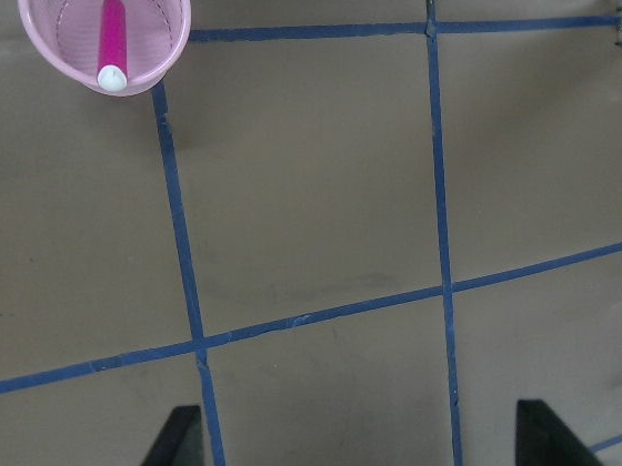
(1) Give me the depth of pixel <39, 183>.
Solution: 38.0cm
(2) Give me the depth of pixel <321, 113>.
Solution: 43.6cm
(3) Give me the depth of pixel <547, 130>.
Solution: 50.7cm
(4) Give me the depth of pixel <458, 144>.
Solution: 48.0cm
(5) Give me the depth of pixel <385, 171>.
Solution: 46.2cm
